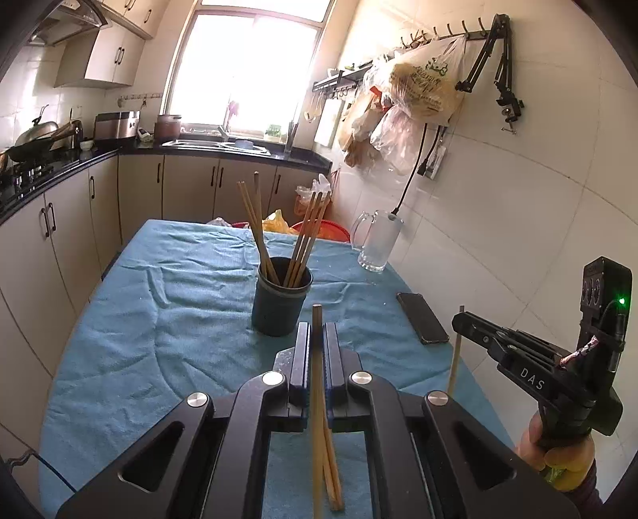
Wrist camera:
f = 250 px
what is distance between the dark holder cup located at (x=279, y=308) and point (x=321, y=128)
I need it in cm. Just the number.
168.9
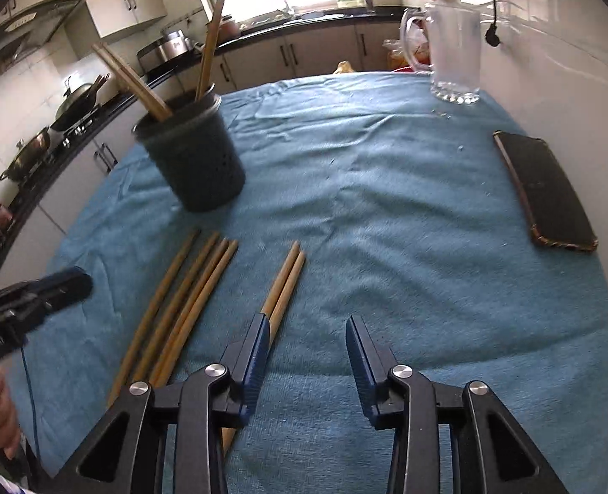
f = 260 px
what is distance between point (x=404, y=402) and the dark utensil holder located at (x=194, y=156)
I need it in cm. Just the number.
21.3
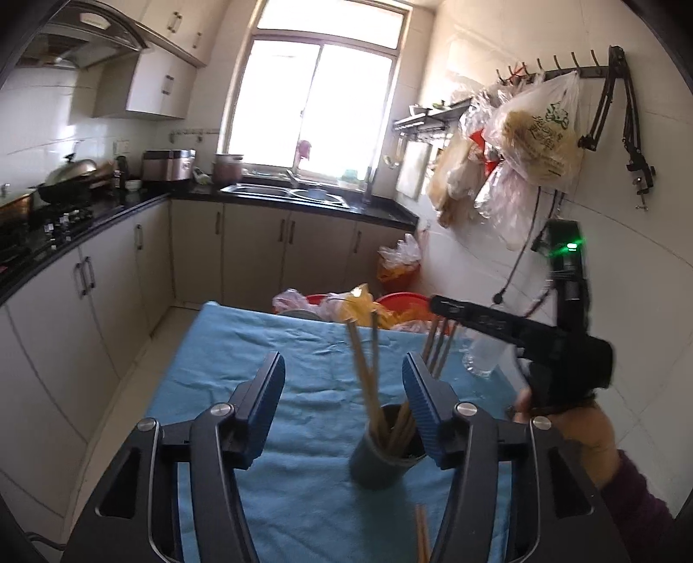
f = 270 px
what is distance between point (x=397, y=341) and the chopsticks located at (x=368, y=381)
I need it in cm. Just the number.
34.7
